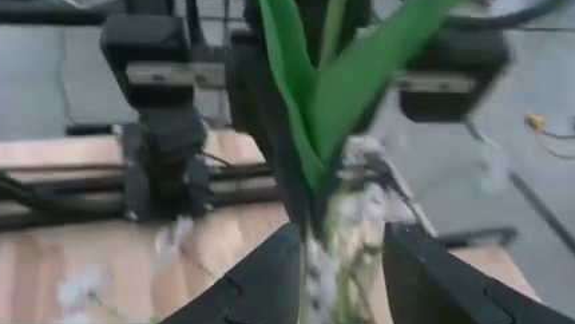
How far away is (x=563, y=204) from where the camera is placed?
6.935ft

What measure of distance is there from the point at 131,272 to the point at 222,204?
0.541 ft

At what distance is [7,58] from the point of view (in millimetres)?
2233

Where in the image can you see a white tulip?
(332, 68)

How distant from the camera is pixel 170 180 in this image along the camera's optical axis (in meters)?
0.617

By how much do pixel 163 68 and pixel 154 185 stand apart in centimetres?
44.2

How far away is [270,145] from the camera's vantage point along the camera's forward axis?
0.202 meters

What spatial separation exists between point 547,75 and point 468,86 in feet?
11.354

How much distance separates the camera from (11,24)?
90.2cm

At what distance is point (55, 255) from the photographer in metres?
0.570

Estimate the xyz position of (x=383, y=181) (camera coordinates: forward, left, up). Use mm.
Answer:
(757, -168, -34)

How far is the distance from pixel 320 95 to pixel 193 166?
0.514m

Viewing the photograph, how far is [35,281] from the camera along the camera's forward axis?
0.540 metres

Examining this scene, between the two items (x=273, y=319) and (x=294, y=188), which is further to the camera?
(x=294, y=188)

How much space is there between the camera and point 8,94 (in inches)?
80.17

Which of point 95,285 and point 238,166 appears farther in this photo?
point 238,166

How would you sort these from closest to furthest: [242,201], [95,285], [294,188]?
[294,188] < [95,285] < [242,201]

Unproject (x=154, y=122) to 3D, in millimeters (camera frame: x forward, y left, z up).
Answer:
(552, 167, 50)
